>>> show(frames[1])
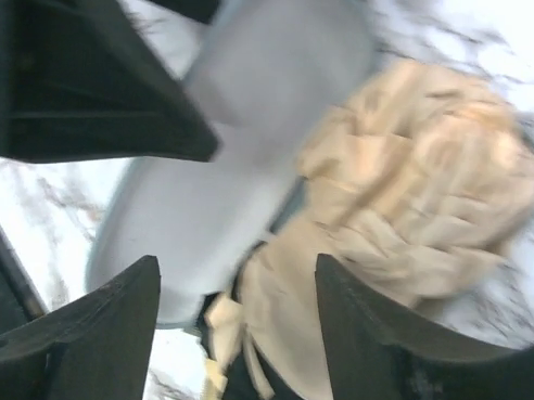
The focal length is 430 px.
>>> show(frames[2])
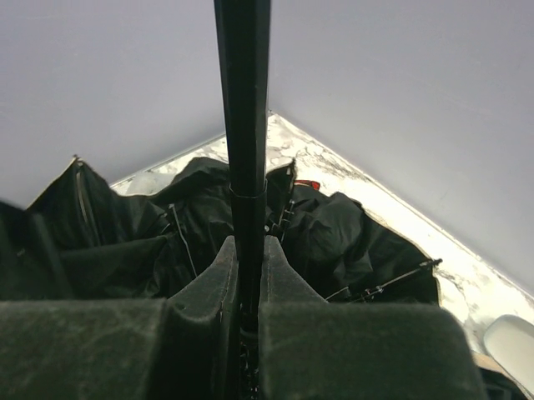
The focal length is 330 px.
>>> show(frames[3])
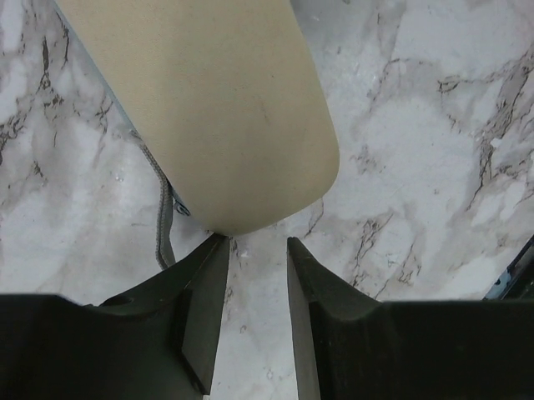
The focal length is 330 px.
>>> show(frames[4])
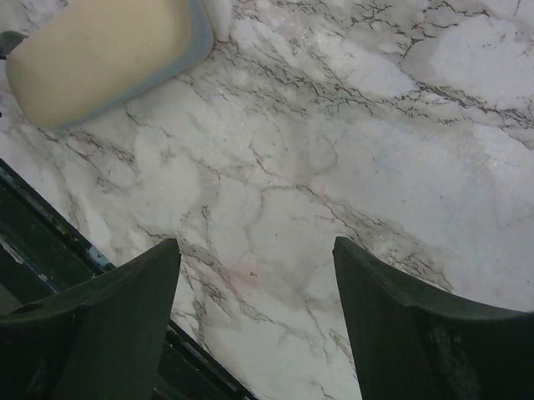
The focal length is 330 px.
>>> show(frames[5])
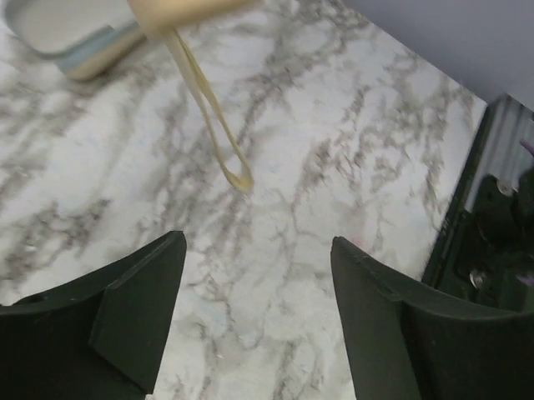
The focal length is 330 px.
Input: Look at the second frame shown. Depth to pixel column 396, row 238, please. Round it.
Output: 27 centimeters
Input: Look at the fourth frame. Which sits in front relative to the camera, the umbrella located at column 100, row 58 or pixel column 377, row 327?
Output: pixel column 377, row 327
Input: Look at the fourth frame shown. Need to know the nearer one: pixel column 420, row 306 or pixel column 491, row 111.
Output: pixel column 420, row 306
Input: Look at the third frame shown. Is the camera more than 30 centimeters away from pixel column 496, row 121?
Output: no
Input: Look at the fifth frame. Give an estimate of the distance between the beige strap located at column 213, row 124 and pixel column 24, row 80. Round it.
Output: 24 centimeters
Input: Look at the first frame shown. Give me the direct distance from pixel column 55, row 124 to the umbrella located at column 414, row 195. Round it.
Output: 12 centimeters
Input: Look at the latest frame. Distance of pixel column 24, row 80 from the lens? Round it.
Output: 40 centimeters
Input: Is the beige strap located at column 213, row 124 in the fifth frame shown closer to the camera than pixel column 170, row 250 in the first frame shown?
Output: no
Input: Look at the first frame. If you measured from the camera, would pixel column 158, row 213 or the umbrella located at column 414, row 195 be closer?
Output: the umbrella located at column 414, row 195
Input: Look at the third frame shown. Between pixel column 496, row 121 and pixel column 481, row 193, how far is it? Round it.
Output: 4 centimeters
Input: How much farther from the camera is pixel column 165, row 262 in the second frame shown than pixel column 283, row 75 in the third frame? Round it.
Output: 16 centimeters
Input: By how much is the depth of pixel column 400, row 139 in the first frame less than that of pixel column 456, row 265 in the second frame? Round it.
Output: 43 centimeters
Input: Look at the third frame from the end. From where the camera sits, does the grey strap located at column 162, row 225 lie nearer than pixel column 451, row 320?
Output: no
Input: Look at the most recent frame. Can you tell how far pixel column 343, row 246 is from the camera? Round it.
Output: 13 centimeters
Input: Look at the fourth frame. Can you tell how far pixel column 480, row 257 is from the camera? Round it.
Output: 22 centimeters
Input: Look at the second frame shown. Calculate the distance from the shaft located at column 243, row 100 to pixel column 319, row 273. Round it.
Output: 21 centimeters
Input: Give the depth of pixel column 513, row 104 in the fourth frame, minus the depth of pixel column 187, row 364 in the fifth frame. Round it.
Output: -13 centimeters
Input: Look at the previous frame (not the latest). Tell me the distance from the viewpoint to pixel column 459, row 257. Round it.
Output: 23 centimeters
